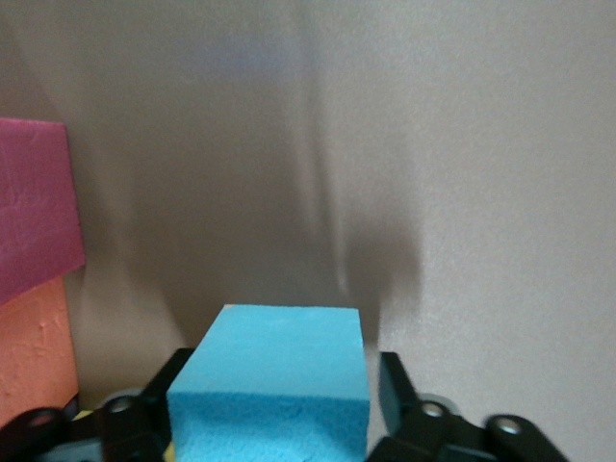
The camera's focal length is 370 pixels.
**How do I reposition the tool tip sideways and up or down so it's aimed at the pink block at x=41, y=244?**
9 cm to the left / 6 cm up.

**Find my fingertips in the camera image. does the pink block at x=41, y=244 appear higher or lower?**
Higher.

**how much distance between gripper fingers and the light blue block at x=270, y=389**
About 6 cm.

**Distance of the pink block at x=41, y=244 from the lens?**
About 14 cm.

